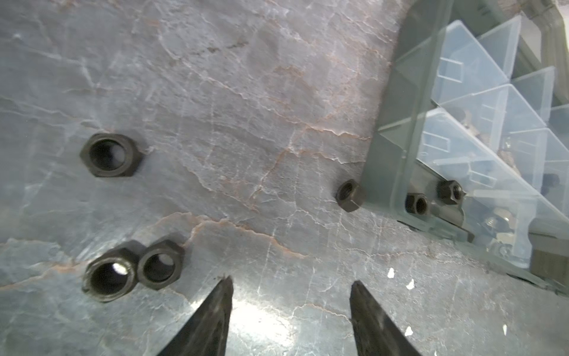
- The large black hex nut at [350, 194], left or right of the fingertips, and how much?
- 4.5 centimeters to the right.
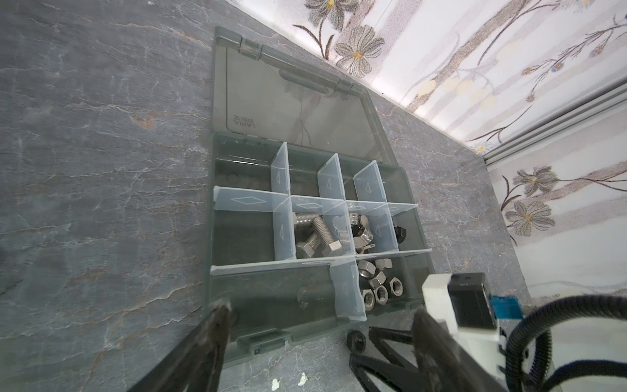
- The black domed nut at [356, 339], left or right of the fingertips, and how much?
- 4.4 centimeters to the right.
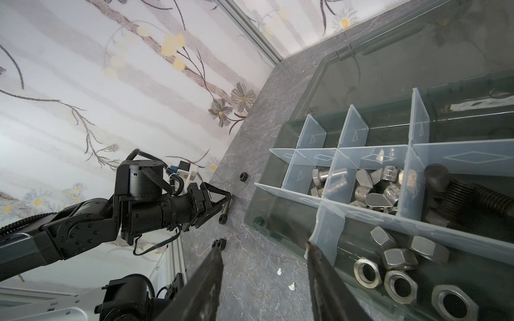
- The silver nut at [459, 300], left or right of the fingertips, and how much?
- 14.8 centimeters to the right.
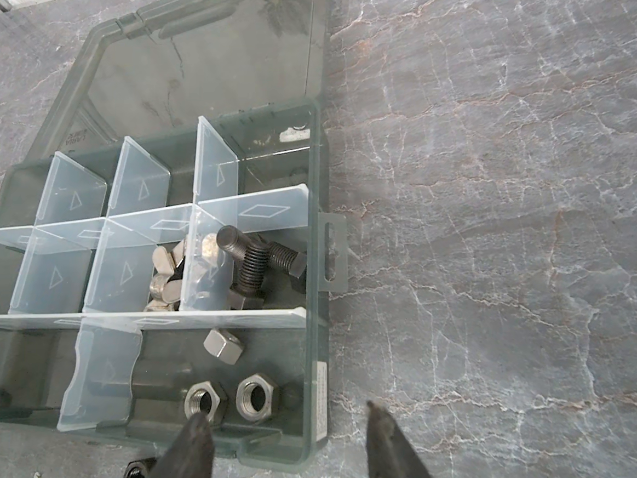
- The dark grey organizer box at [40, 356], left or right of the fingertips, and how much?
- 20.2 centimeters to the left.
